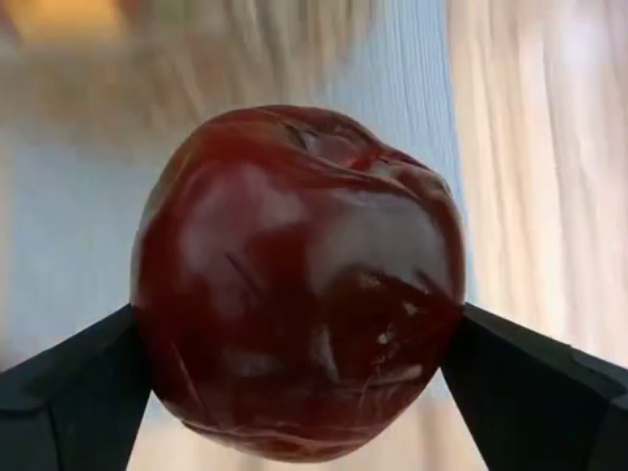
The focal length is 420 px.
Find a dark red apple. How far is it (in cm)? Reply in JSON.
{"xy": [296, 283], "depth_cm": 7.6}
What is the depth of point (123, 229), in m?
0.307
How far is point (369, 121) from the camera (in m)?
0.338
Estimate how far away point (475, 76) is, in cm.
35.5
